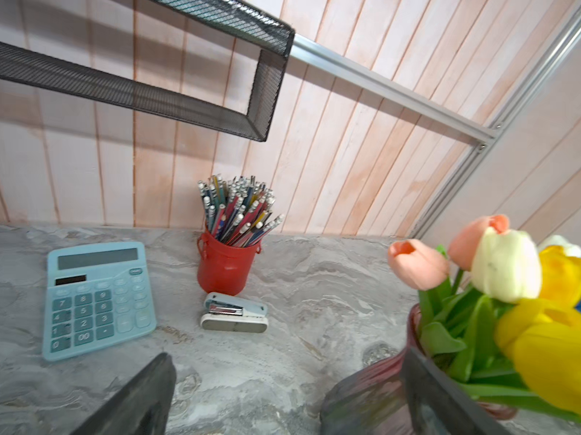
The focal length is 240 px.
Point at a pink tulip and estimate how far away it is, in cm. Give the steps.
Location: (419, 265)
Opposite edges: (405, 283), (427, 246)
Size in the image = sqrt((427 - 405)^2 + (283 - 246)^2) = 43 px
Physical size: about 3.1 cm
Depth = focal length * physical size / size in the image = 240 * 3.1 / 43 = 17.3 cm
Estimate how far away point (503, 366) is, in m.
0.155
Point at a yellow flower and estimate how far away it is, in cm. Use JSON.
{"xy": [564, 270], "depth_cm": 14.0}
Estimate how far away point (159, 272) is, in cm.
42.4
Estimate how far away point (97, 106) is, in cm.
36.3
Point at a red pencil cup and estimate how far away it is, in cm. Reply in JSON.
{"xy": [225, 261], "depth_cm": 38.1}
